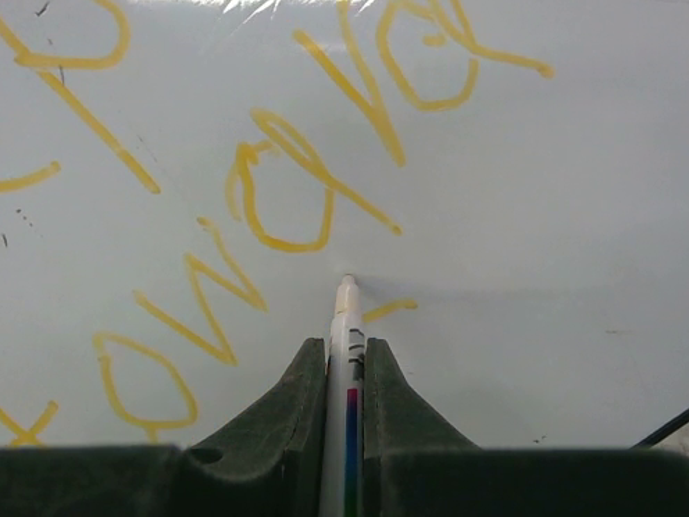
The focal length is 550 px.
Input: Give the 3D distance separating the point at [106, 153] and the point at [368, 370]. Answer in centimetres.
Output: 10.8 centimetres
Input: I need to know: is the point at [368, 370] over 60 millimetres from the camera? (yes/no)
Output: yes
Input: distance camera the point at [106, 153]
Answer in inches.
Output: 6.7 inches
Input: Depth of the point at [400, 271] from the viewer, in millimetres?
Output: 188 millimetres
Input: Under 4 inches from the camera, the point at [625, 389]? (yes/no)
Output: no
